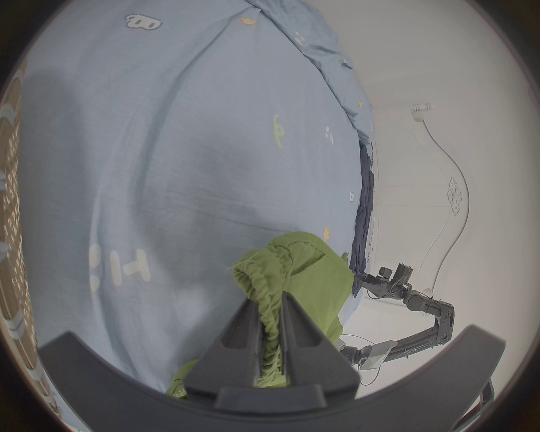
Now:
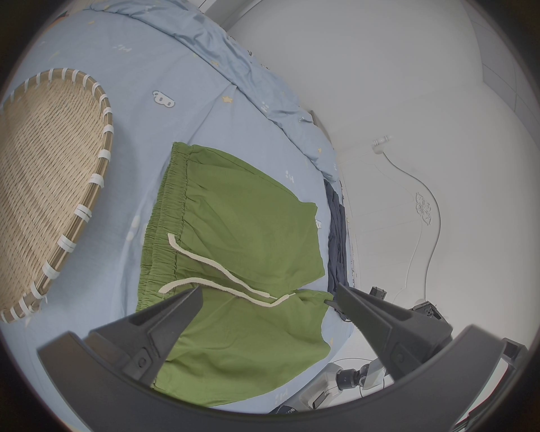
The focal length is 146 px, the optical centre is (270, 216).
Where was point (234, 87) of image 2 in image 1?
[258, 10]
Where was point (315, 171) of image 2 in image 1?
[352, 130]
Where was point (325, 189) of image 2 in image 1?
[360, 153]
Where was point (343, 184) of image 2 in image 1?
[374, 146]
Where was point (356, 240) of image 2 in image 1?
[379, 212]
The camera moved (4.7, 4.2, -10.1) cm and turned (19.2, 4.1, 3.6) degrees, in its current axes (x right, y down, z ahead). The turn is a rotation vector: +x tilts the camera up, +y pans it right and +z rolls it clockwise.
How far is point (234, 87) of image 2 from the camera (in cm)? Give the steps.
Same point in image 1: (258, 10)
Lens distortion: too large to triangulate
Depth ≈ 37.5 cm
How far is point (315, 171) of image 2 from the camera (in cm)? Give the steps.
Same point in image 1: (352, 130)
Lens distortion: too large to triangulate
Depth ≈ 72.3 cm
